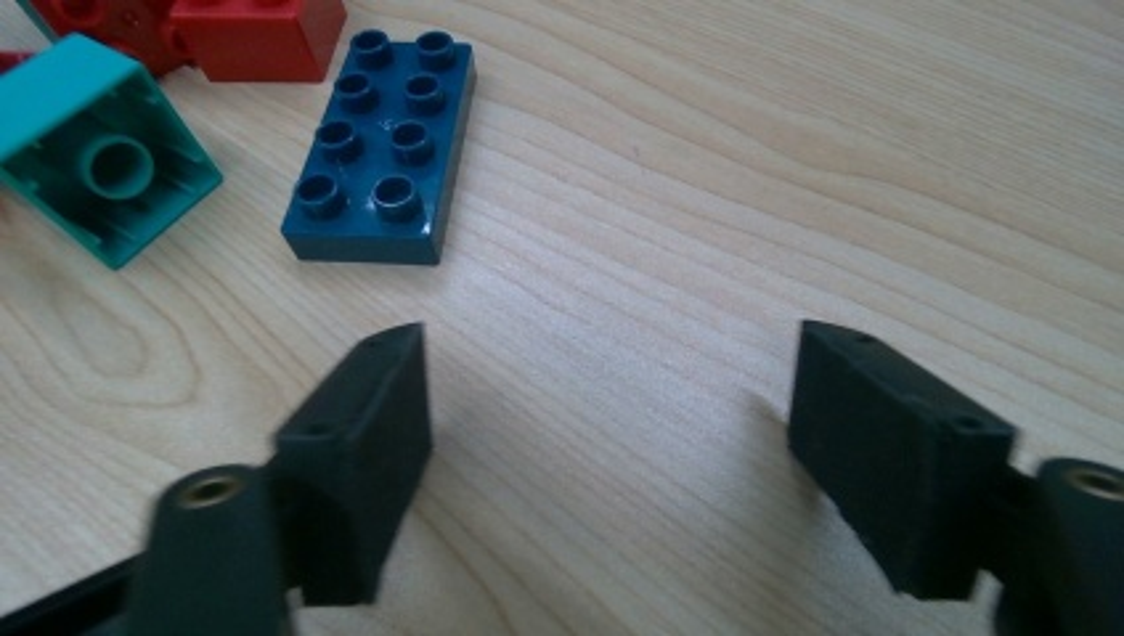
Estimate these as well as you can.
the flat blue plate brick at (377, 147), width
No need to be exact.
3 cm.

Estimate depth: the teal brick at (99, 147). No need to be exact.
11 cm.

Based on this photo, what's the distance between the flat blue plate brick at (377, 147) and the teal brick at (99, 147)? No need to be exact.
5 cm.

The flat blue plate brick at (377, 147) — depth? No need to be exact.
13 cm.

